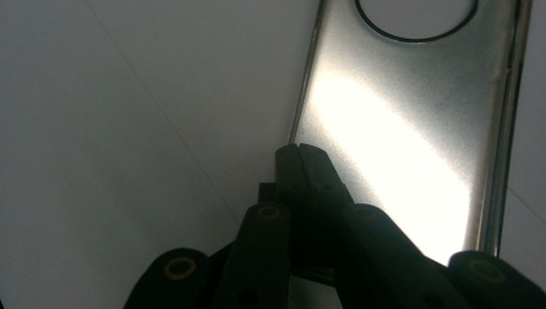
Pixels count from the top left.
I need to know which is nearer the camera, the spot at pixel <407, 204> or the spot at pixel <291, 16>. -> the spot at pixel <407, 204>
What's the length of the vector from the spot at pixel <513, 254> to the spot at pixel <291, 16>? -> approx. 13.2 cm
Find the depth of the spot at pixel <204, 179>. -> approx. 12.3 cm
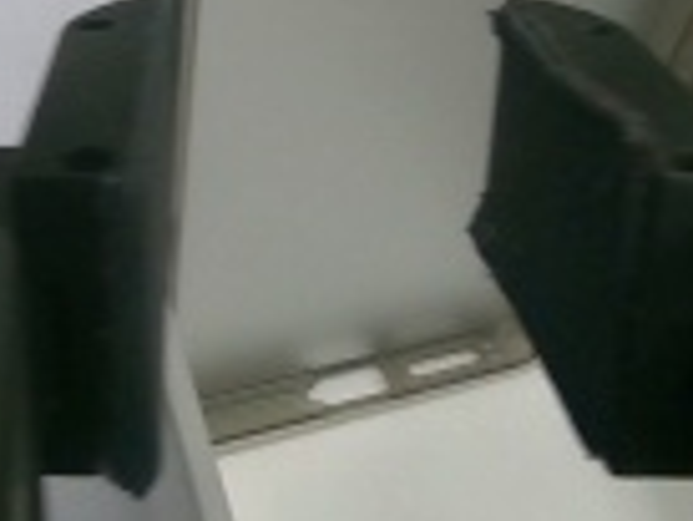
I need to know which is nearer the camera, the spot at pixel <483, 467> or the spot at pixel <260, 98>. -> the spot at pixel <260, 98>
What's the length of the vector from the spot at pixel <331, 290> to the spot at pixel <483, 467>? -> approx. 4.7 cm
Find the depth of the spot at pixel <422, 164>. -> approx. 16.4 cm
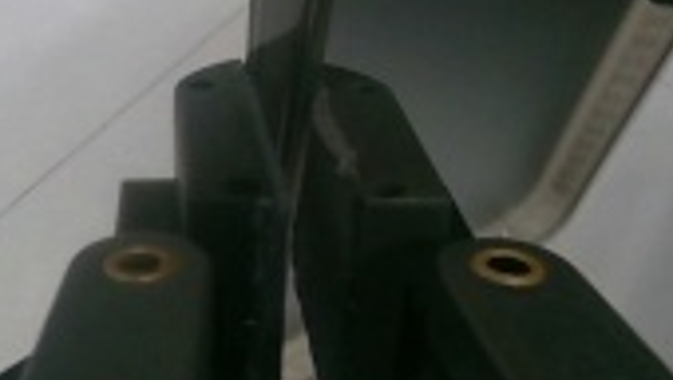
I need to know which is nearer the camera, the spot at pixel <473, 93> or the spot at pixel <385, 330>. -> the spot at pixel <385, 330>
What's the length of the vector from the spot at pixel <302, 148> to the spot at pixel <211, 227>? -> approx. 2.0 cm
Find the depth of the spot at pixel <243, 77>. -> approx. 11.3 cm
